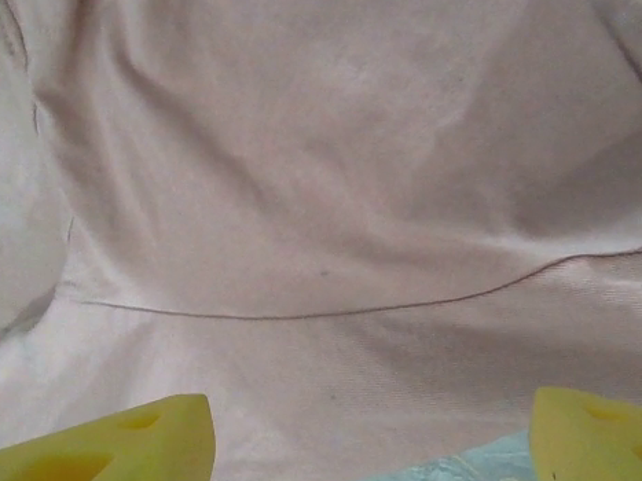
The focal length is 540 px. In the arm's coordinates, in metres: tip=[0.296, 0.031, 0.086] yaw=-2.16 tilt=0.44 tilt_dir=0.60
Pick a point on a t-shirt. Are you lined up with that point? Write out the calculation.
T-shirt: at (364, 158)
Spot straight below the gripper: (471, 268)
Error right in the picture ≈ -0.033 m
Error up in the picture ≈ 0.031 m
Picture right, in the arm's axes = (cos(yaw), sin(yaw)) = (cos(-2.16), sin(-2.16)) = (-0.556, -0.831)
Picture up, in the arm's axes = (-sin(yaw), cos(yaw)) = (0.831, -0.556)
Move = error right × picture right + error up × picture up = -0.033 × (-0.556, -0.831) + 0.031 × (0.831, -0.556) = (0.044, 0.010) m
Goal = tip + move = (0.296, 0.031) + (0.044, 0.010) = (0.340, 0.041) m
Distance to move = √(0.044² + 0.010²) = 0.045 m
Lined up (within 0.02 m)? 0.045 ≥ 0.02, so no
